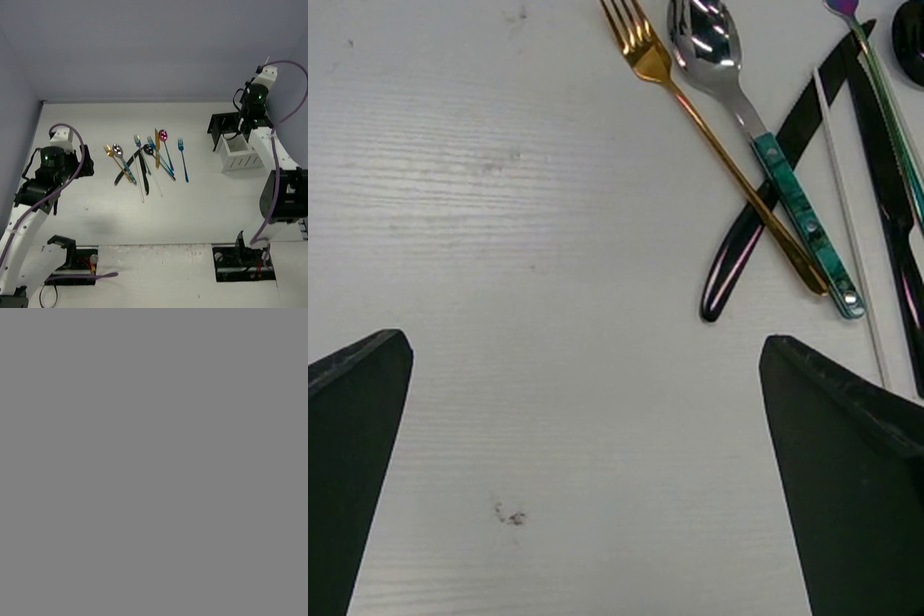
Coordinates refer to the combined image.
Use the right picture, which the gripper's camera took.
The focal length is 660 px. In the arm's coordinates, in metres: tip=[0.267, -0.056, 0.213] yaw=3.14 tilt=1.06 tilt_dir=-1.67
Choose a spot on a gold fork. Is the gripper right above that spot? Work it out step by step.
Gold fork: pixel (707, 131)
Going straight down, the gripper lands at: (535, 369)
Offset right in the picture ≈ 0.093 m
Offset up in the picture ≈ 0.134 m
Picture right, in the arm's axes = (cos(yaw), sin(yaw)) = (cos(3.14), sin(3.14)) = (-1.000, 0.002)
Picture up, in the arm's axes = (-sin(yaw), cos(yaw)) = (-0.002, -1.000)
Move = offset right × picture right + offset up × picture up = 0.093 × (-1.000, 0.002) + 0.134 × (-0.002, -1.000) = (-0.093, -0.134) m
New position = tip + move = (0.267, -0.056) + (-0.093, -0.134) = (0.174, -0.190) m
Distance to move = √((-0.093)² + (-0.134)²) = 0.163 m
Lined up (within 0.02 m)? 0.163 ≥ 0.02, so no
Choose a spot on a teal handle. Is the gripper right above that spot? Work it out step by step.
Teal handle: pixel (796, 205)
Going straight down, the gripper lands at: (535, 369)
Offset right in the picture ≈ 0.140 m
Offset up in the picture ≈ 0.089 m
Picture right, in the arm's axes = (cos(yaw), sin(yaw)) = (cos(3.14), sin(3.14)) = (-1.000, 0.002)
Picture up, in the arm's axes = (-sin(yaw), cos(yaw)) = (-0.002, -1.000)
Move = offset right × picture right + offset up × picture up = 0.140 × (-1.000, 0.002) + 0.089 × (-0.002, -1.000) = (-0.140, -0.089) m
New position = tip + move = (0.267, -0.056) + (-0.140, -0.089) = (0.127, -0.145) m
Distance to move = √((-0.140)² + (-0.089)²) = 0.166 m
Lined up (within 0.02 m)? 0.166 ≥ 0.02, so no
